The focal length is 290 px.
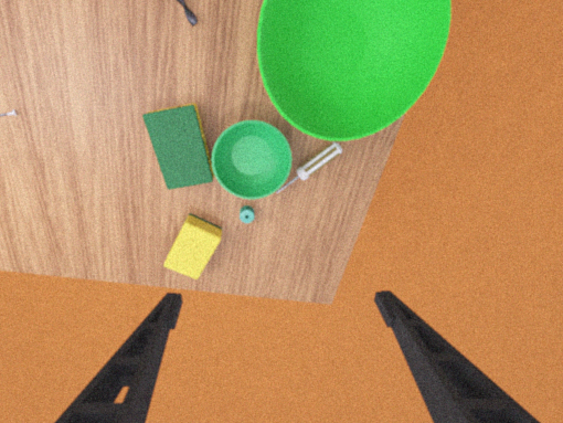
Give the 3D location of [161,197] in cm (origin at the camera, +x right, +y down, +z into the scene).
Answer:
(-17.8, -2.0, 41.6)

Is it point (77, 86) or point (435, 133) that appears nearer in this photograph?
point (77, 86)

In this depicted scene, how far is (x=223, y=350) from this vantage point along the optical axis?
1.754 m

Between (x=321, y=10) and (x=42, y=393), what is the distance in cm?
262.9

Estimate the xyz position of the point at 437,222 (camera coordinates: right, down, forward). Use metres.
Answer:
(0.760, 0.062, 1.510)

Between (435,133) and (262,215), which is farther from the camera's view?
(435,133)

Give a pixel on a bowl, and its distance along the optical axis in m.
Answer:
(351, 43), 0.362 m

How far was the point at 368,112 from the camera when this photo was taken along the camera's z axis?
36.4cm

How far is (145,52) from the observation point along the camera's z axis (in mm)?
339

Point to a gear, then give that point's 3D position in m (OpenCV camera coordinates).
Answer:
[246, 214], at (-0.053, 0.006, 0.425)

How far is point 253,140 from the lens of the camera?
1.295 feet

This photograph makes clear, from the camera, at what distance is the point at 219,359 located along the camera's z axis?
1.786 metres

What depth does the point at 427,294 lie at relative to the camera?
1.719 metres

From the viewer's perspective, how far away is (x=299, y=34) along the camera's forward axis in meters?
0.349

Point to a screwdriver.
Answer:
[316, 162]

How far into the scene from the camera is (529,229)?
5.218 feet

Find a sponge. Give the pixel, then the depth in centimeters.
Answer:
[180, 146], 36.5 centimeters

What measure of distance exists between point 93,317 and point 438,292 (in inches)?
77.66

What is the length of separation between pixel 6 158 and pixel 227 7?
0.349 metres

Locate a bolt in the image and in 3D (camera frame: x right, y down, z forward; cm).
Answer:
[12,113], at (-33.5, -12.2, 34.1)

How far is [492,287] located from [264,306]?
1304 millimetres
